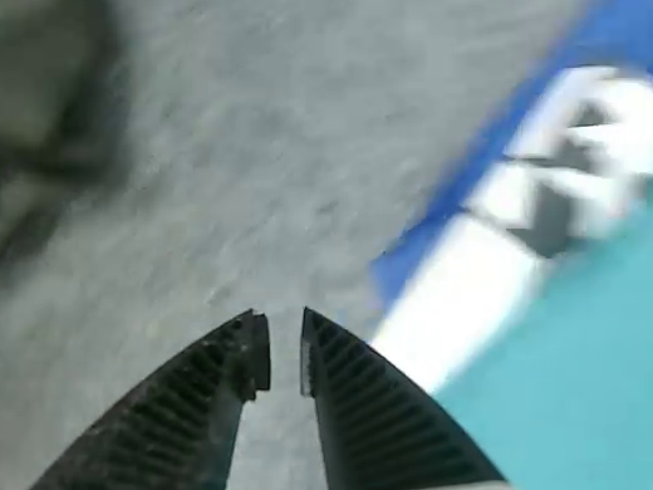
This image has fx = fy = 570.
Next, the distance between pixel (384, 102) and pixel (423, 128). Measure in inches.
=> 0.7 inches
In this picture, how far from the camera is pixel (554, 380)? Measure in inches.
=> 6.6 inches
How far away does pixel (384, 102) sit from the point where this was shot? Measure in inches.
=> 7.8 inches
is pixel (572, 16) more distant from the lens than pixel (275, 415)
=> No
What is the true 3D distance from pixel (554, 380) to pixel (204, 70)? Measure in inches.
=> 5.7 inches
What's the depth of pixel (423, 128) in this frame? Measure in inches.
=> 8.0 inches
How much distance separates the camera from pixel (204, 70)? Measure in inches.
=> 7.5 inches
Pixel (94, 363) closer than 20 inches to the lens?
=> Yes
